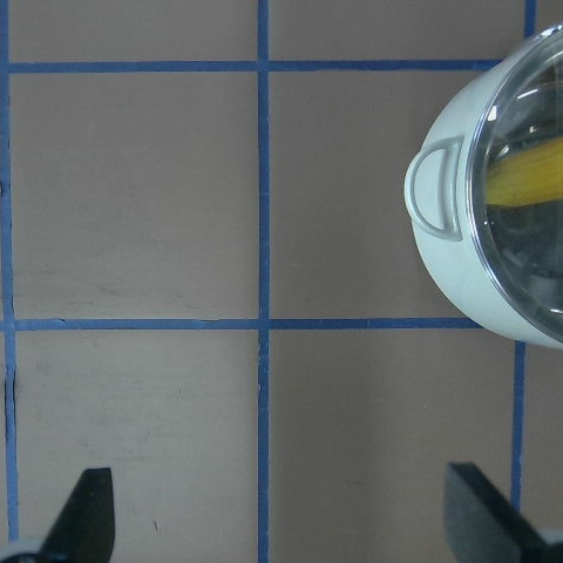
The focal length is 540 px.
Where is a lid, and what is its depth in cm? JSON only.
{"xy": [537, 155], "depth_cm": 42.3}
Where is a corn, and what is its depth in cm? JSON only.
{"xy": [561, 169], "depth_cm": 41.5}
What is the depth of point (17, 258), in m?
0.508
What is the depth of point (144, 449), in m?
0.516
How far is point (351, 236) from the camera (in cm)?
50.4
